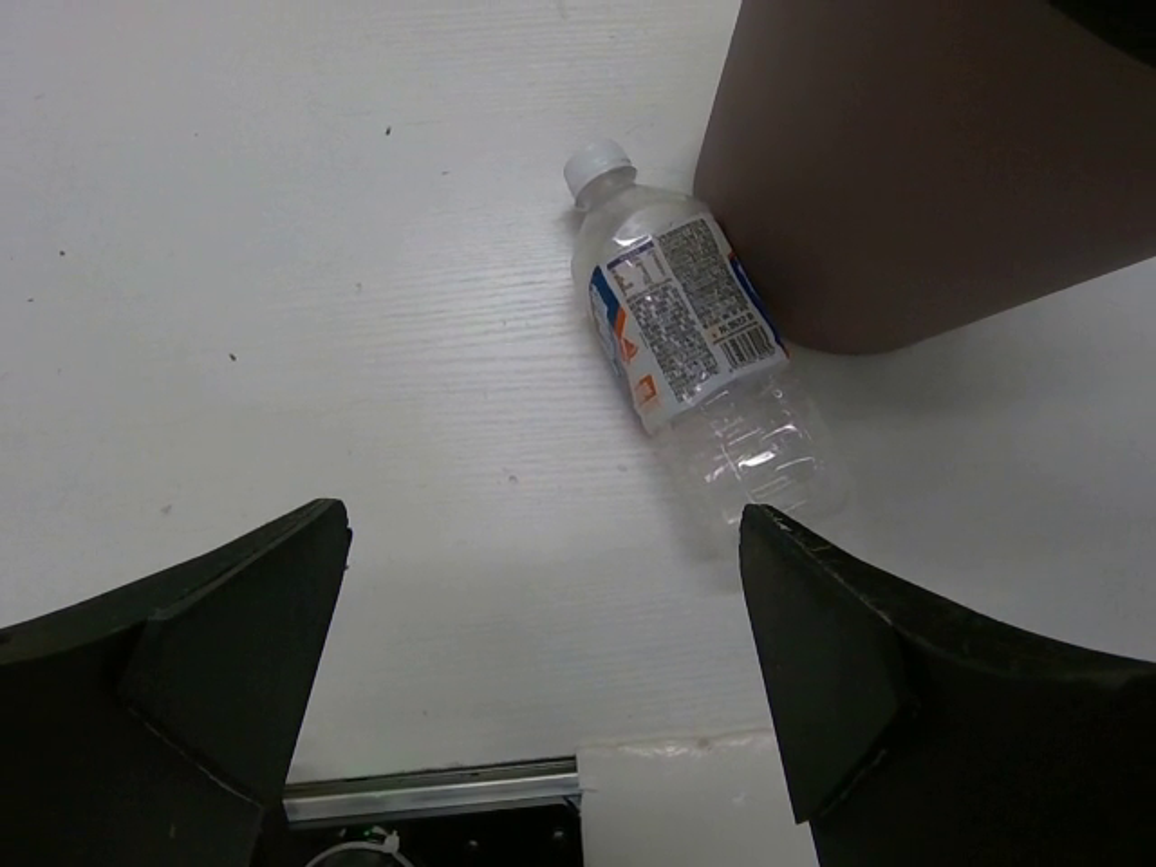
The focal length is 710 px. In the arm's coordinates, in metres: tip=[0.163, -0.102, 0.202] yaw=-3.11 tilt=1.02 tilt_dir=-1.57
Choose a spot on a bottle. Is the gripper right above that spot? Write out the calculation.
Bottle: at (696, 344)
Spot straight below the gripper: (537, 530)
Error right in the image ≈ 0.064 m
Error up in the image ≈ 0.074 m
Image right, in the arm's axes = (cos(yaw), sin(yaw)) = (cos(-3.11), sin(-3.11)) = (-1.000, -0.032)
Image up, in the arm's axes = (-sin(yaw), cos(yaw)) = (0.032, -1.000)
Move = error right · image right + error up · image up = 0.064 · (-1.000, -0.032) + 0.074 · (0.032, -1.000) = (-0.062, -0.076) m
New position = tip + move = (0.163, -0.102) + (-0.062, -0.076) = (0.101, -0.178) m
Distance to move = √((-0.062)² + (-0.076)²) = 0.098 m
Lined up (within 0.02 m)? 0.098 ≥ 0.02, so no
